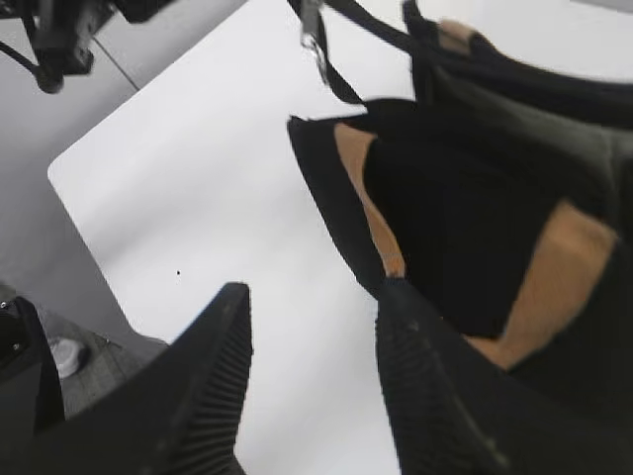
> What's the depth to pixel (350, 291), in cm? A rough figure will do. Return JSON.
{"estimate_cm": 43}
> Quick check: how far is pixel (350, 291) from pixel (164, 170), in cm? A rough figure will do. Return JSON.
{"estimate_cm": 33}
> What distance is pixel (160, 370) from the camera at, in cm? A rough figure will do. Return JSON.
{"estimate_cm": 8}
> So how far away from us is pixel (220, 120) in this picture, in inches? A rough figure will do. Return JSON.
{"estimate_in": 25}
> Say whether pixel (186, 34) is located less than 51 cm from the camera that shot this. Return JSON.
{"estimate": false}
